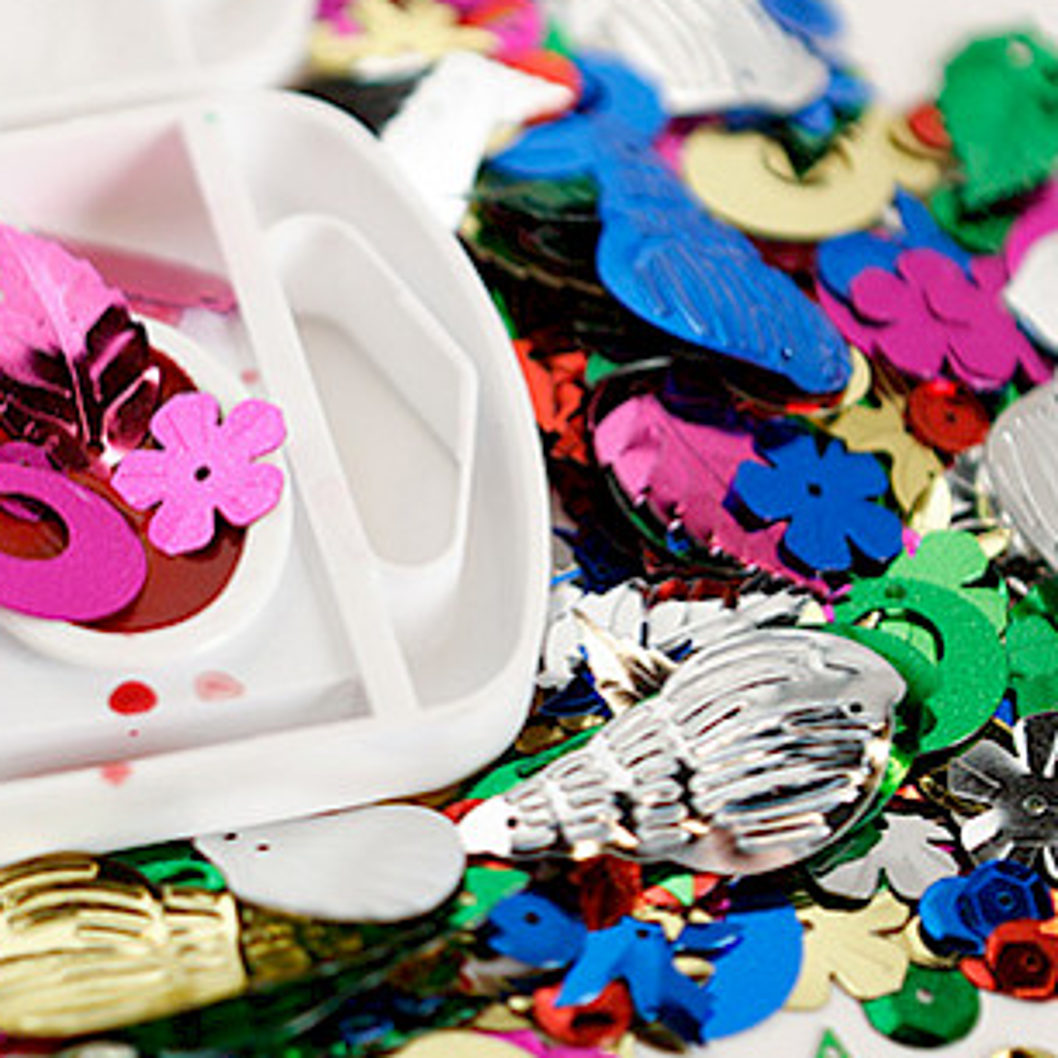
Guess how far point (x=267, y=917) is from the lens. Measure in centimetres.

18.4 centimetres.

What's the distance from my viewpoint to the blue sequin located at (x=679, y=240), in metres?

0.210 metres.

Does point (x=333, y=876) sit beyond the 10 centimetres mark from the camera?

Yes.

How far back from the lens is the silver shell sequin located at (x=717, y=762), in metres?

0.189 metres.

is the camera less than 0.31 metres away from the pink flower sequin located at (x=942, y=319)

Yes.

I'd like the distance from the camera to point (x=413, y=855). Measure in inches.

7.3 inches.

